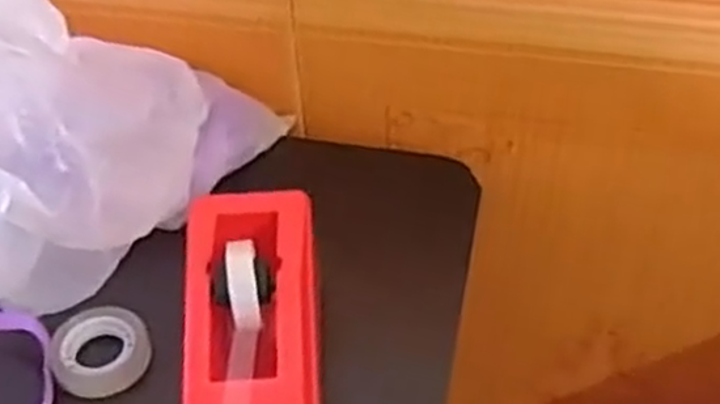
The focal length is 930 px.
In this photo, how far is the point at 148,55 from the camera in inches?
20.28

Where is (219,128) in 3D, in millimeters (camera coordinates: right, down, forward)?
(-81, -42, 552)

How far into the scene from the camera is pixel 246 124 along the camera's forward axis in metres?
0.57

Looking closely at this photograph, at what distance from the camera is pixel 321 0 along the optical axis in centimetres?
54.8

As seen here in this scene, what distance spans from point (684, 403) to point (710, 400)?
0.02 m

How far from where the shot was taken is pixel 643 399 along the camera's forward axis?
82.8cm

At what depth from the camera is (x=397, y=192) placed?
605 mm

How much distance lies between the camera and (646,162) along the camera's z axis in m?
0.59

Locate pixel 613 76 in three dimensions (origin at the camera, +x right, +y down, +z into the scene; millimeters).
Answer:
(151, -74, 542)

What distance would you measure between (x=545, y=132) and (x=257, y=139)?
0.18 metres

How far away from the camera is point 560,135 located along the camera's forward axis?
0.58 m

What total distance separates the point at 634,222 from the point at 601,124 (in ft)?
0.31

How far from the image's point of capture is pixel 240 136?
0.56 meters

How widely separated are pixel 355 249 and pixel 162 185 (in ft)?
0.58

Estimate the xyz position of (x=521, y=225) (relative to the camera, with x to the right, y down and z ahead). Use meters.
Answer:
(0.115, 0.017, 0.643)

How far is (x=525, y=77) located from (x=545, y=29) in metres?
0.04

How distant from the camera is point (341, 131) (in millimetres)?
609
